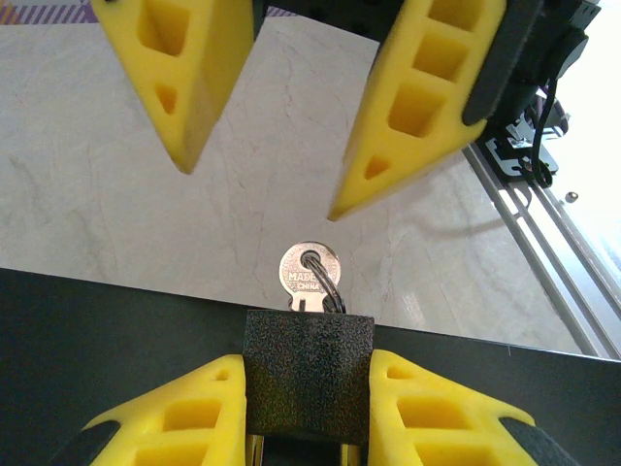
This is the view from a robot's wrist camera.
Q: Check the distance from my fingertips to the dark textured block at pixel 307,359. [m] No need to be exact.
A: ~0.01 m
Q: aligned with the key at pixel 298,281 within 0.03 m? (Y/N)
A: Y
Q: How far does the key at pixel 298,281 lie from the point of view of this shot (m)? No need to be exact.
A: ~0.10 m
